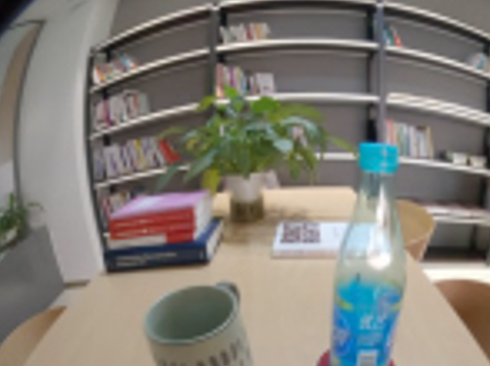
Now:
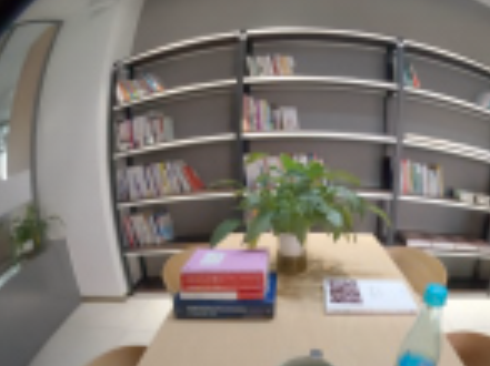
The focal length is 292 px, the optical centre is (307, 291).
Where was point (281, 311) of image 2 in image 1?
[220, 256]
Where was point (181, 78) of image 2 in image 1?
[155, 54]
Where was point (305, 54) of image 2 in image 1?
[280, 21]
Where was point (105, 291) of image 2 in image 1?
[86, 275]
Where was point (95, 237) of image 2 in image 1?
[73, 220]
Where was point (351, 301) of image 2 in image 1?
[306, 240]
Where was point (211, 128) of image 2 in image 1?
[185, 99]
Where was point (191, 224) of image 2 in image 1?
hidden
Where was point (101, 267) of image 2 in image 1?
[81, 250]
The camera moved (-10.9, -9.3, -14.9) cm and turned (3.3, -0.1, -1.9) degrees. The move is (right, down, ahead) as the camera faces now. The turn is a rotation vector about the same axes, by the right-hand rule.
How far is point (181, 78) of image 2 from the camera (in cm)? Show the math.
Match in image 1: (155, 54)
Lens distortion: too large to triangulate
Depth ≈ 165.9 cm
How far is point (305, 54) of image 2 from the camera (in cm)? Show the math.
Match in image 1: (280, 21)
Lens distortion: too large to triangulate
Depth ≈ 164.4 cm
